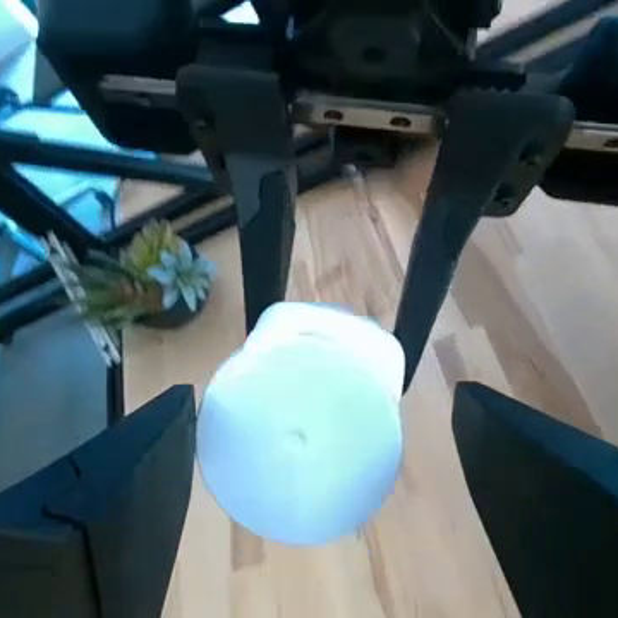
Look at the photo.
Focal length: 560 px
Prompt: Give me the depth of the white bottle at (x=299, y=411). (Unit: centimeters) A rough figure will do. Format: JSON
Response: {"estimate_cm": 10}

